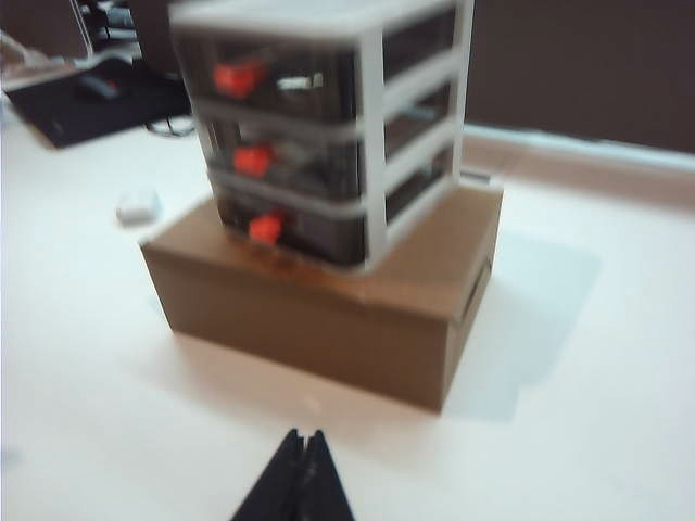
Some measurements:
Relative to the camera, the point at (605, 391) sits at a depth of 34.9 cm.
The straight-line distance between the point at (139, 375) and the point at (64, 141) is 53.7 cm.
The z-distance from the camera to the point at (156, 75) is 98.4 cm.
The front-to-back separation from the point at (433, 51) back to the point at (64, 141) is 44.8 cm.
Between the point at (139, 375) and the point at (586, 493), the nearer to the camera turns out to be the point at (586, 493).
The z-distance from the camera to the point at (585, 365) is 36.9 cm.
